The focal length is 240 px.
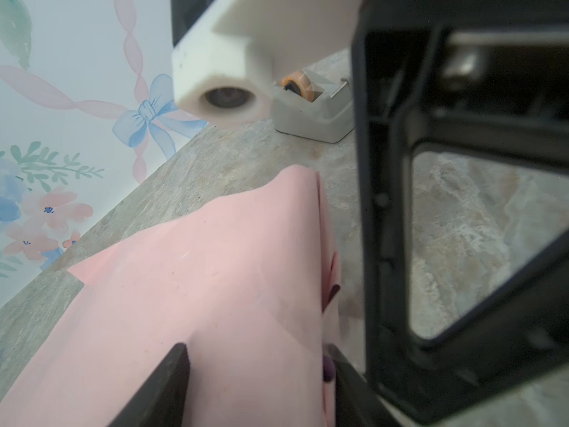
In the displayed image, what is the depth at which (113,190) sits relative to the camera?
0.424m

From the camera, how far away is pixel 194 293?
4.13 inches

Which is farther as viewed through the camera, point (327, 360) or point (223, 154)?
point (223, 154)

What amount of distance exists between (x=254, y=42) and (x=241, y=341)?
0.092 m

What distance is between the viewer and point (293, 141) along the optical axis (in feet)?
0.985

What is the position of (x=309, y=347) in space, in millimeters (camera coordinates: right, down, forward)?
(7, 38, 73)

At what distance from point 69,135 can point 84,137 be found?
20 millimetres

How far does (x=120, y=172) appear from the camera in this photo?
0.422 m

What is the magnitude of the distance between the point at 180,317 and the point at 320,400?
6.4cm

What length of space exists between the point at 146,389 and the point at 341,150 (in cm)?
23.4

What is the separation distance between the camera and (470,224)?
160 mm

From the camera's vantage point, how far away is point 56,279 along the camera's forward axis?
335mm

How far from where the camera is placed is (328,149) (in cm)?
26.0

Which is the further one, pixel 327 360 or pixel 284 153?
pixel 284 153

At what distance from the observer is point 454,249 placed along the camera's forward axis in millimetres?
154

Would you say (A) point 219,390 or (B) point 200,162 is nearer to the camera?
(A) point 219,390

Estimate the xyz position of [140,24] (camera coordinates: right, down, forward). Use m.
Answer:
(-0.238, -0.292, 0.373)

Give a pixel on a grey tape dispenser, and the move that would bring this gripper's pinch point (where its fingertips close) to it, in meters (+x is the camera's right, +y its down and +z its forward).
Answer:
[313, 111], offset (0.040, -0.154, 0.168)
